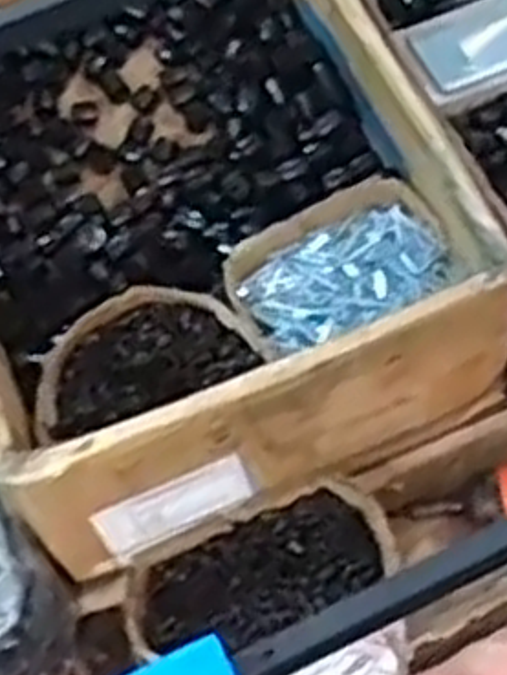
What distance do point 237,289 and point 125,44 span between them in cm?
30.9

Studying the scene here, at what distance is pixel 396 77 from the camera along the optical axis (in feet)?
2.89

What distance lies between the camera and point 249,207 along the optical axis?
1.02 meters

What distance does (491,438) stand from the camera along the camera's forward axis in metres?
0.95

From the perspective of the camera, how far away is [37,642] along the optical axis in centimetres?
84.1

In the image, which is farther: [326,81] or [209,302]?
[326,81]

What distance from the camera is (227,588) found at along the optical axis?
34.60 inches

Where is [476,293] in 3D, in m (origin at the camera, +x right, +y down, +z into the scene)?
(0.140, -0.028, 0.793)

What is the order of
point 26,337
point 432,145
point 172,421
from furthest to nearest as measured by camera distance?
1. point 26,337
2. point 432,145
3. point 172,421

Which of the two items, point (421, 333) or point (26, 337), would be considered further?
point (26, 337)

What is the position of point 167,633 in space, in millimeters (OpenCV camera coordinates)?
(-55, 193, 853)

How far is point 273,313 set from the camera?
0.92 meters

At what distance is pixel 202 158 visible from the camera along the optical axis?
1054 millimetres

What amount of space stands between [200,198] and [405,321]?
287 millimetres

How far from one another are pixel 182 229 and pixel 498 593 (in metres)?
0.37

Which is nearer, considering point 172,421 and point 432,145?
point 172,421

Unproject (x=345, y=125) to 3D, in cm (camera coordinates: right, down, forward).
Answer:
(7.3, -17.0, 101.3)

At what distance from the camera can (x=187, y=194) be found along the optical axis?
1.03 metres

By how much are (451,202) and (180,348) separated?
8.60 inches

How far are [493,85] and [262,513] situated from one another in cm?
38.0

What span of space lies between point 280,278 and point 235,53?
0.26 metres

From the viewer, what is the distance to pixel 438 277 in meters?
0.90

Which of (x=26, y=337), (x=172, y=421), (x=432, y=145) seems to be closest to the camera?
(x=172, y=421)
